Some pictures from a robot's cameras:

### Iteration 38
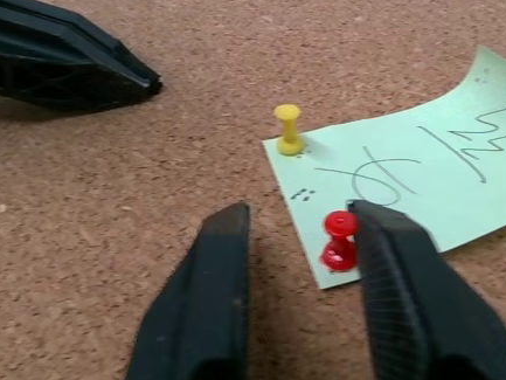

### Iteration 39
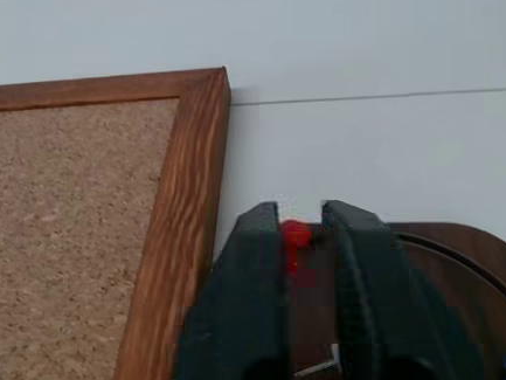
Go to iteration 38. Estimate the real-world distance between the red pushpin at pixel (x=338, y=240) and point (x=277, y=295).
18 mm.
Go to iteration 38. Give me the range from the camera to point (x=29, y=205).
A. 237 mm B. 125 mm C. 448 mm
B.
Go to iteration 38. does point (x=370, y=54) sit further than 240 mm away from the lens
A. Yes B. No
B.
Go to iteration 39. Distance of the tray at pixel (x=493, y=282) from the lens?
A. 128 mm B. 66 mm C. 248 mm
A.
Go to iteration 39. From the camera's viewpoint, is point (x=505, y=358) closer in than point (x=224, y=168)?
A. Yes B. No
A.
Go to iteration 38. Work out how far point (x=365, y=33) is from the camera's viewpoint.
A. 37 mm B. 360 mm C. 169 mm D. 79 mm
C.
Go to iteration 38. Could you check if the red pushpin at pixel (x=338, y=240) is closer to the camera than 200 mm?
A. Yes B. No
A.
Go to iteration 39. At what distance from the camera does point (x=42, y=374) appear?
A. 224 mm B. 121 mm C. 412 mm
B.
